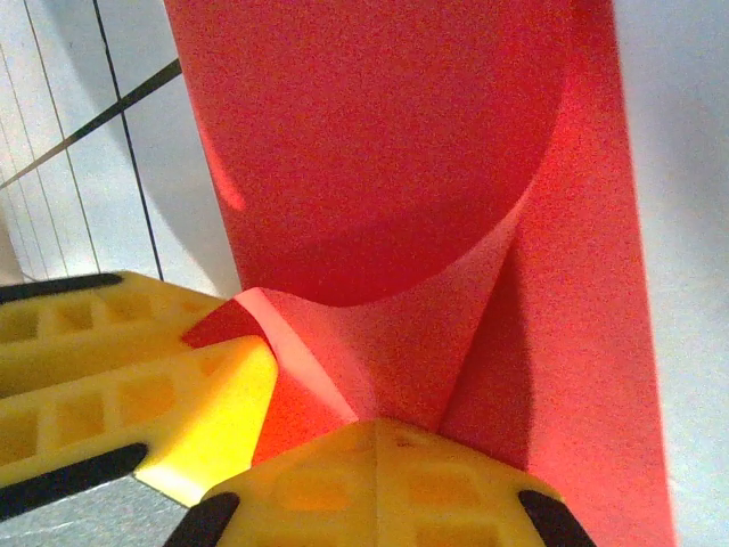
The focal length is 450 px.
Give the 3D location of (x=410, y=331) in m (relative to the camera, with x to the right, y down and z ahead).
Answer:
(0.008, 0.009, 0.079)

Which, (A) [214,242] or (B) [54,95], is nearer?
(A) [214,242]

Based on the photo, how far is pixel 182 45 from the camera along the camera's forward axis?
112 mm

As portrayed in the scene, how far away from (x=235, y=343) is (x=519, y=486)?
67mm

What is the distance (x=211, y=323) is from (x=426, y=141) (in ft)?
0.23

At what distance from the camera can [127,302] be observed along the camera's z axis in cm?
11.2

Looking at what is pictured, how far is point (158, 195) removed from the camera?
0.15 meters

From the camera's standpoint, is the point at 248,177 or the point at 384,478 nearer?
the point at 384,478

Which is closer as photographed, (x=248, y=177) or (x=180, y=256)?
(x=248, y=177)

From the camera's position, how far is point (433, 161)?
6.8cm

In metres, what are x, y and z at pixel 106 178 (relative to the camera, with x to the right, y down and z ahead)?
(-0.111, -0.043, 0.192)

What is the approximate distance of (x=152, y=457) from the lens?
0.08m

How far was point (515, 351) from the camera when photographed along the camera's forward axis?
0.216ft

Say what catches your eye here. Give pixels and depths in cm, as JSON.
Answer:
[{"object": "paper", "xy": [376, 149], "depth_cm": 7.5}]

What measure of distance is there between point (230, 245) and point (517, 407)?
8.6 centimetres

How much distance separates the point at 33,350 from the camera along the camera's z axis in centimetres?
9.7

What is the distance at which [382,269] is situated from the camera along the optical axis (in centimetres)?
8.2
